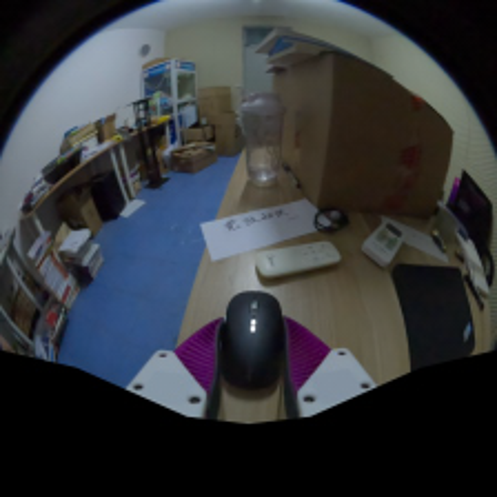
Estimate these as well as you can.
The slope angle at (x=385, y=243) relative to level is 1 degree.
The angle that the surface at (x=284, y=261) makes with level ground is 2 degrees.
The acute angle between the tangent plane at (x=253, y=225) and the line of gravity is 89 degrees.
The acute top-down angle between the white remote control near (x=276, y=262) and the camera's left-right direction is 11 degrees.
